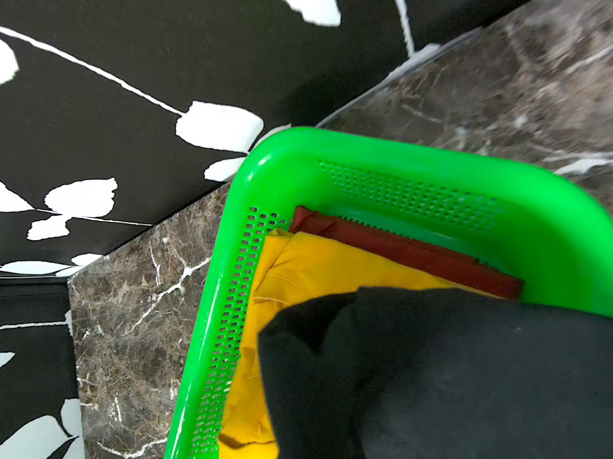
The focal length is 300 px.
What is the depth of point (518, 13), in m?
0.243
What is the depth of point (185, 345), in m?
0.429
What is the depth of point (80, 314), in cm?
57.8
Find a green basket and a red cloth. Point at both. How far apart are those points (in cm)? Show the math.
Green basket: at (493, 209), depth ≈ 18.1 cm
Red cloth: at (460, 269), depth ≈ 23.8 cm
Gap in the image plane ≈ 3.7 cm
Depth gap = 23.8 − 18.1 = 5.7 cm
Straight-line distance = √(gap in the image plane² + depth gap²) = √(3.7² + 5.7²) = 6.8 cm
